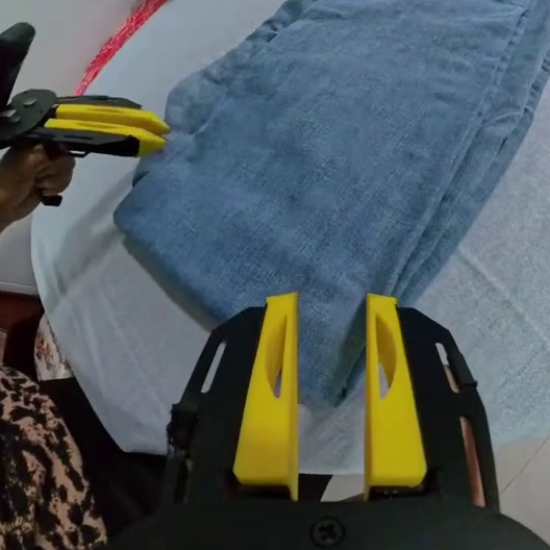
**Which one is closer up, the spot at pixel 530,101 or the spot at pixel 76,351?
Options: the spot at pixel 76,351 | the spot at pixel 530,101**
the spot at pixel 530,101

**Find the depth of the spot at pixel 334,359.
Options: 285mm | 424mm | 191mm | 129mm**
191mm

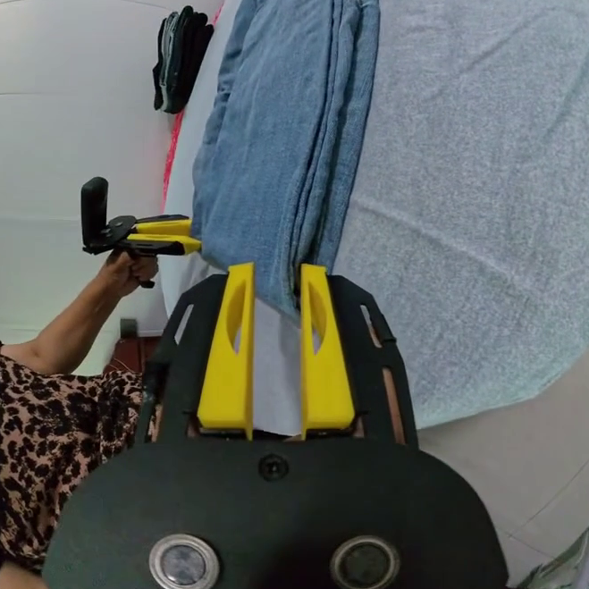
**Which one is closer up, the spot at pixel 141,134 or the spot at pixel 401,175?
Options: the spot at pixel 401,175 | the spot at pixel 141,134**
the spot at pixel 401,175

**Find the depth of the spot at pixel 239,368.
Options: 73mm | 22mm | 40mm | 133mm**
73mm

